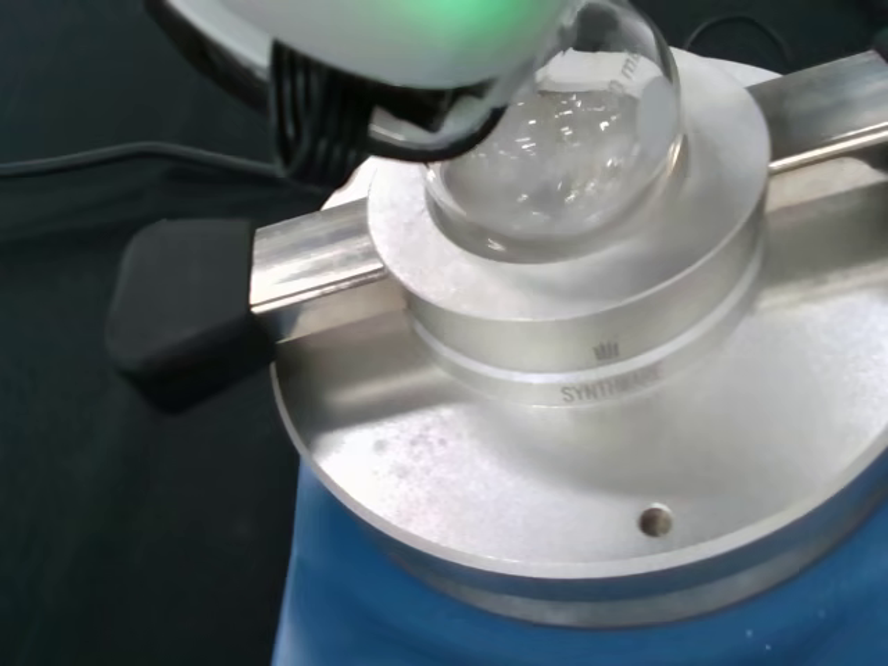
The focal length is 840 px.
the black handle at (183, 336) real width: 29 mm
